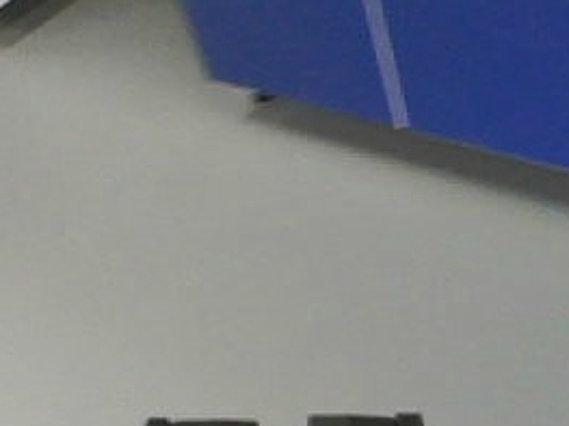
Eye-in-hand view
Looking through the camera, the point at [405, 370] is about 1.25 m away.
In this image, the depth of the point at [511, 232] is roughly 1.39 m.
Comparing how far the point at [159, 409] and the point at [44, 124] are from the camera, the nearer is the point at [159, 409].
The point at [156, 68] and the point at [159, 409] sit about 0.84 m from each other.
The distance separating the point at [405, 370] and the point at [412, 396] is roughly 0.04 m.
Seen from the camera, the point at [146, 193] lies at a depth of 1.68 m.
